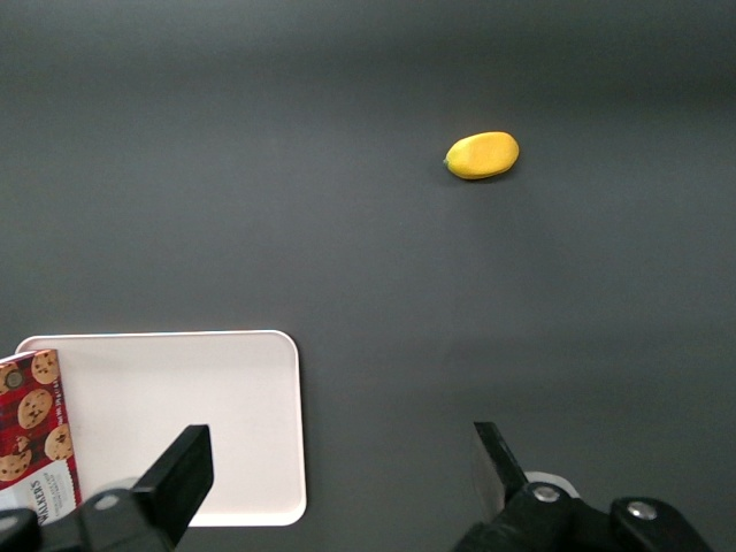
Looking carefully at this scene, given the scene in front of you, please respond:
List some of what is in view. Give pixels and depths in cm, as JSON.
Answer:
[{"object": "cream tray", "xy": [185, 414], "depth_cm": 57.9}, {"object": "red cookie box", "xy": [35, 431], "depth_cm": 53.2}]

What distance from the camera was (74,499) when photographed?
22.67 inches

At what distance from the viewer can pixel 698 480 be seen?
1.858 feet

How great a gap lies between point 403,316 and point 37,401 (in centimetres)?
45.6

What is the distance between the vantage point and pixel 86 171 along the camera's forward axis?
0.547 metres

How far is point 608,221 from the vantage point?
54.0 centimetres

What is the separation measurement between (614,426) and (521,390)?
129 millimetres

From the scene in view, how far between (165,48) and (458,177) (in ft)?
1.258

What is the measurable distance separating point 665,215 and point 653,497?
1.178 ft

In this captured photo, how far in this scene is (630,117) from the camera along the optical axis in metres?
0.527

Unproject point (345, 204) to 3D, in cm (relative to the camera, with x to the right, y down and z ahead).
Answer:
(-3.1, -9.5, 54.5)

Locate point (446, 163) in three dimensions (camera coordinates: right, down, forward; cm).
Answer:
(9.1, -14.2, 53.6)

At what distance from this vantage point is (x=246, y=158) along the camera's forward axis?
1.779ft

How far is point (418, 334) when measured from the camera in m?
0.556

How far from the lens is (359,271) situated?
0.551m
